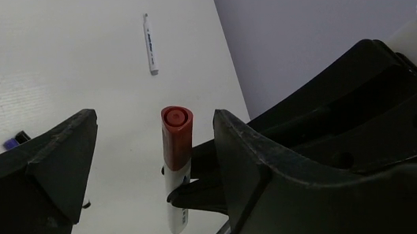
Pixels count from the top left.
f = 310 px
- Determine the left-right offset of the upright pen near <177, 218> from the fingertips. (Unit: cm)
- 1.2 centimeters right
- How far left or right should I steer the arm to line up with the red cap near <177, 133>, in cm?
- 1.0 centimeters right
